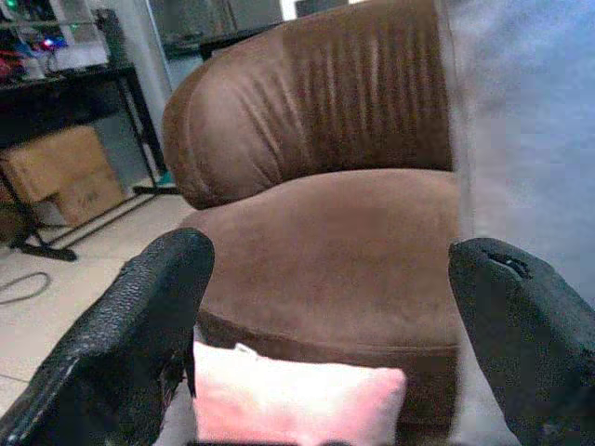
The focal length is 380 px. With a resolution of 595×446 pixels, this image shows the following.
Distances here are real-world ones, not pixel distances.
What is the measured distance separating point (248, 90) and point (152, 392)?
32.53 inches

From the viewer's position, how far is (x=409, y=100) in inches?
30.88

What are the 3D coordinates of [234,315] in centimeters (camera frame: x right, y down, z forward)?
(-9.2, 12.5, 51.9)

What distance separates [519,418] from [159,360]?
6.9cm

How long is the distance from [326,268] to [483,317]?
42.2cm

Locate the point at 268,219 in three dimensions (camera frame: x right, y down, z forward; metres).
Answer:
(-0.056, -0.008, 0.640)

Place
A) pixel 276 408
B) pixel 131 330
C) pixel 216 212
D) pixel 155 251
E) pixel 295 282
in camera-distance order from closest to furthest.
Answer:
pixel 131 330
pixel 155 251
pixel 276 408
pixel 295 282
pixel 216 212

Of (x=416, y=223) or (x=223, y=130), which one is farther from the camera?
(x=223, y=130)

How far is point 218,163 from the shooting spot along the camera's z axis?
78.5cm

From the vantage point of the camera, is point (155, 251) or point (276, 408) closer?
point (155, 251)

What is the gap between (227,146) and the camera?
2.595 feet

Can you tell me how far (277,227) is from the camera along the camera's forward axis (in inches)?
23.99

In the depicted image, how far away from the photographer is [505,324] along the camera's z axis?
7.6cm

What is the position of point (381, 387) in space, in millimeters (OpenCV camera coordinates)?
(83, 169, 390)

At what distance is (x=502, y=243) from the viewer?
0.293 feet

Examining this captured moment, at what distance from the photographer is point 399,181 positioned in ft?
2.394

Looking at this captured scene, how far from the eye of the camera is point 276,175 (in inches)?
34.41

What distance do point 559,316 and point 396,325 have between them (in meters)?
0.385

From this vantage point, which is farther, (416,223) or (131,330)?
(416,223)

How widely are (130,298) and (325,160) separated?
2.755 feet

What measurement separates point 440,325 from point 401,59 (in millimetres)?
587

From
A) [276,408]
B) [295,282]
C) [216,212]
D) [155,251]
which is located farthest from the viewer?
[216,212]

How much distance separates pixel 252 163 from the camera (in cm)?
83.3
